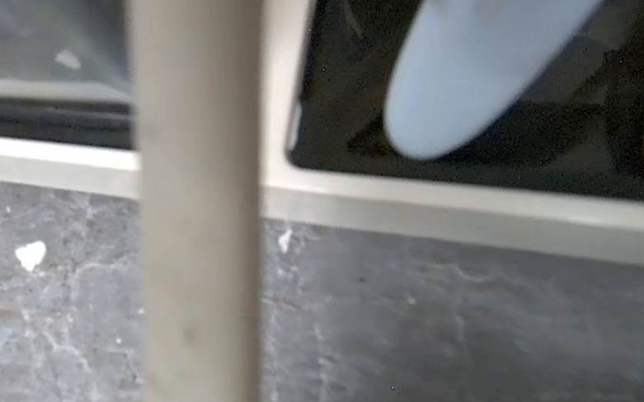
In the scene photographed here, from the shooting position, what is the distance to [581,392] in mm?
97

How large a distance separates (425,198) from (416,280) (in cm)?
2.1

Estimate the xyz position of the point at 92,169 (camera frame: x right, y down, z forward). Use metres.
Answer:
(-0.045, -0.006, 0.101)

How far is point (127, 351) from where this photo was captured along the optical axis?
0.354 feet

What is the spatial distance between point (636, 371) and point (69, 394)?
0.103 metres

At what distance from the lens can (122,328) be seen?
109 millimetres

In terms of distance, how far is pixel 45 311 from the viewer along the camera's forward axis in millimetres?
111

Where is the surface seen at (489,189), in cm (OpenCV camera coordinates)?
(2.2, -0.1, 8.5)

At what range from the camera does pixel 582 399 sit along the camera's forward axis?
0.319ft

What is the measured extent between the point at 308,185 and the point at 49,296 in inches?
2.57

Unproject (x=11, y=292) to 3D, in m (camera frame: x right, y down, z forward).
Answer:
(-0.070, 0.019, 0.113)

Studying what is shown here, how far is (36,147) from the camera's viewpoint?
0.329ft

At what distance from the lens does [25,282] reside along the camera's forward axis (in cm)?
11.3

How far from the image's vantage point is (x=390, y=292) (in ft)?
0.337

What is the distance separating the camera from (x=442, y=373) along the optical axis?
100 millimetres
